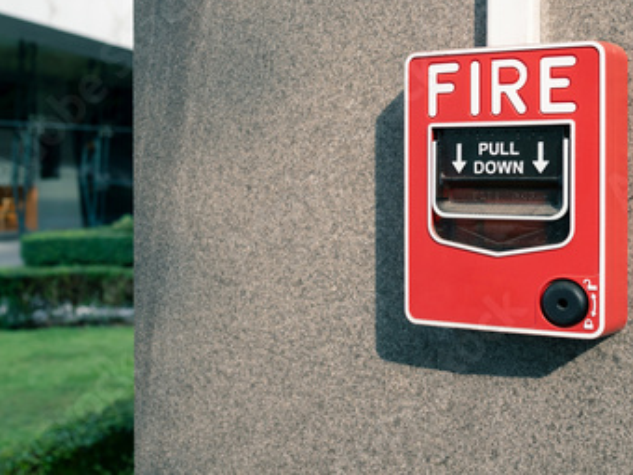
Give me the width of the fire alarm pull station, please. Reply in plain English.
The width across the fire alarm pull station works out to 3.8 in.
